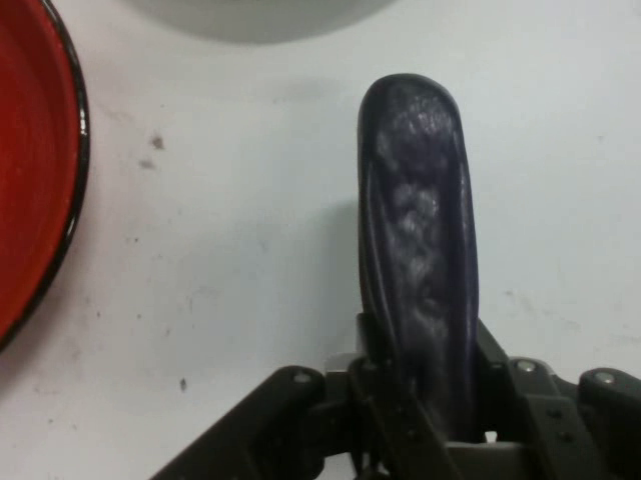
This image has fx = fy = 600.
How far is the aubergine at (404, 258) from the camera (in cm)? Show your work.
True size ≈ 3.2 cm
Edge pixels: (360, 262), (476, 254)
Size in the image = √((476 − 360)² + (262 − 254)²) = 116 px
Distance from the camera = focal length × true size ÷ size in the image = 600 × 3.2 ÷ 116 = 16.6 cm
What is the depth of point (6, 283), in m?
0.277
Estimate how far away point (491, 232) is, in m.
0.275
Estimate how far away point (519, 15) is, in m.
0.294
